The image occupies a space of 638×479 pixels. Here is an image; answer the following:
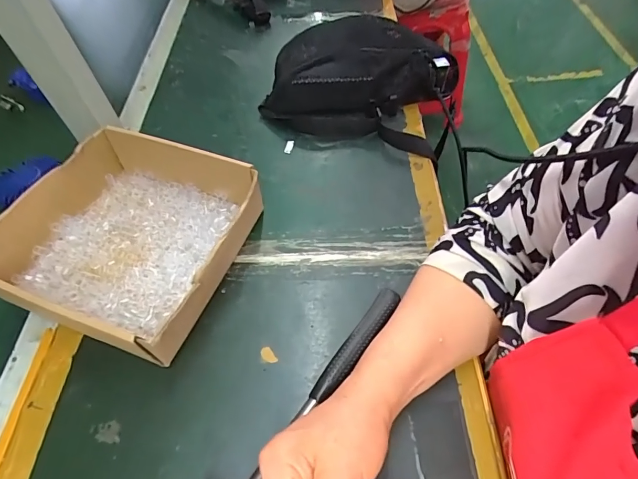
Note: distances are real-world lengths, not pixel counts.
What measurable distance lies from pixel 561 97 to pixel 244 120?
58.70 inches

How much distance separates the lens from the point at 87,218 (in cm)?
44.2

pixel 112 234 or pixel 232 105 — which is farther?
pixel 232 105

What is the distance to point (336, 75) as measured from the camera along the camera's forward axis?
51.8cm

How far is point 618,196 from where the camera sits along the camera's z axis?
241 mm

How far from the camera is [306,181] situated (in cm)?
50.7

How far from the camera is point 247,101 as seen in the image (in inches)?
21.91

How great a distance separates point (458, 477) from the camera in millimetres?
308

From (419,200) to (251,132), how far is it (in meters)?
0.245

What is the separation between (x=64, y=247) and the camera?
1.376 feet

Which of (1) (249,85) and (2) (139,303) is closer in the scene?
(2) (139,303)

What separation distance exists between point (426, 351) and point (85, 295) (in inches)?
12.61

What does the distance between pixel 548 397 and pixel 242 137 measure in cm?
45.2

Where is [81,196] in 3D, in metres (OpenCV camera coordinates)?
(-0.267, -0.049, 0.457)

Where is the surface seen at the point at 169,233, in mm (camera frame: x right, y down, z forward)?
(-159, -6, 429)

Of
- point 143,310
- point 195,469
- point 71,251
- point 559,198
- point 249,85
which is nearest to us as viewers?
point 559,198

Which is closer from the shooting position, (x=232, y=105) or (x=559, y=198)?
(x=559, y=198)

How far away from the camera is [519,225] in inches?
12.79

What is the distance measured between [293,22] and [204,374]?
583 millimetres

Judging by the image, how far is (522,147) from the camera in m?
1.716

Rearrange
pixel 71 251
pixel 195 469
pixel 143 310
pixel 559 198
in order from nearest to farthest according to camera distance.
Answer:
1. pixel 559 198
2. pixel 195 469
3. pixel 143 310
4. pixel 71 251

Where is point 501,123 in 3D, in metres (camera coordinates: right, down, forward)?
(0.772, -0.489, 1.644)

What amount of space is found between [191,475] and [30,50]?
1.347 feet
